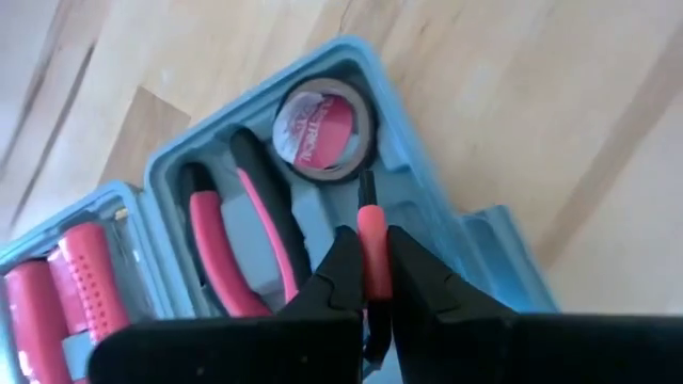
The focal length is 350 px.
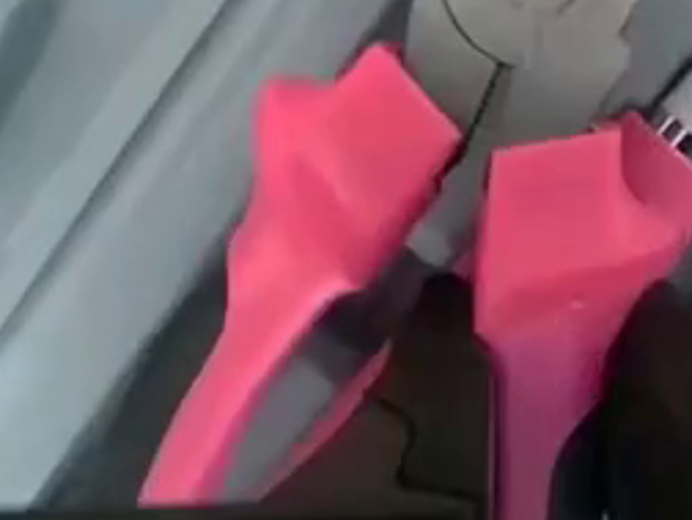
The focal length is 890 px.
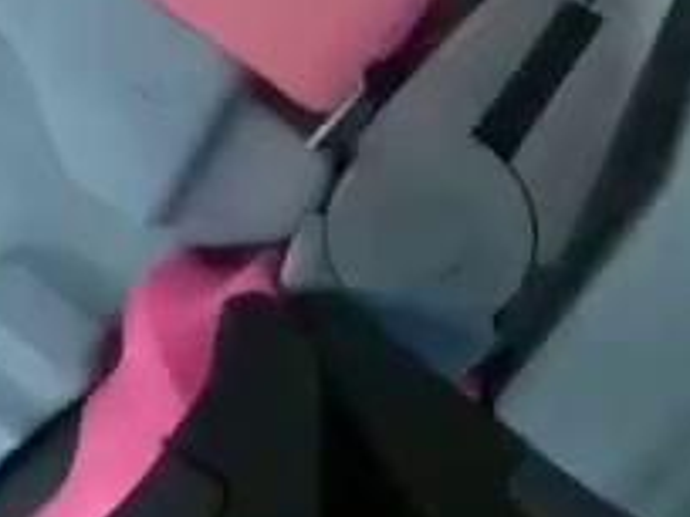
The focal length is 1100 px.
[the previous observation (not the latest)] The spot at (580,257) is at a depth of 0.084 m.
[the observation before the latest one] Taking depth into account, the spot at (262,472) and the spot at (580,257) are 0.050 m apart.
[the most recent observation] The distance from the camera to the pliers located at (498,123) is 0.105 m.
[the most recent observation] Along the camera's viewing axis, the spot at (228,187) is 0.109 m out.
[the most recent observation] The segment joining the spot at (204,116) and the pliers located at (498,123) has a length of 0.028 m.
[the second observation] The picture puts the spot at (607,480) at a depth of 0.089 m.
